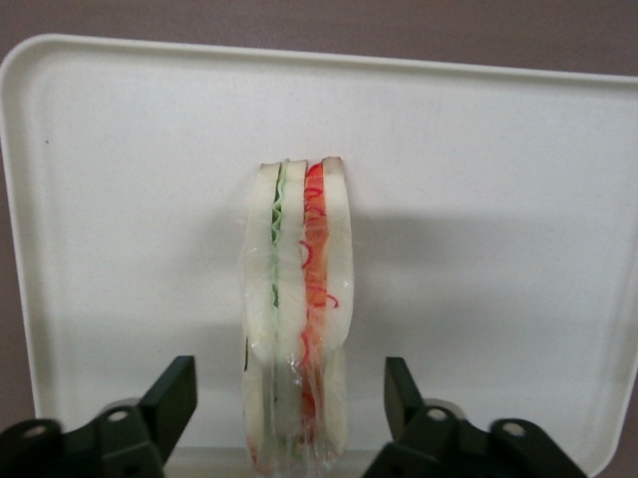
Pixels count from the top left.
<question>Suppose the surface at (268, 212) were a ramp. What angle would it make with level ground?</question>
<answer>about 61 degrees</answer>
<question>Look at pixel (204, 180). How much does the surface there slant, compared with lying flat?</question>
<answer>about 0 degrees</answer>
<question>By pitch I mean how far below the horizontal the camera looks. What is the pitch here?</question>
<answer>about 78 degrees</answer>
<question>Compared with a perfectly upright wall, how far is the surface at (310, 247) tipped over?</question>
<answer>about 50 degrees</answer>
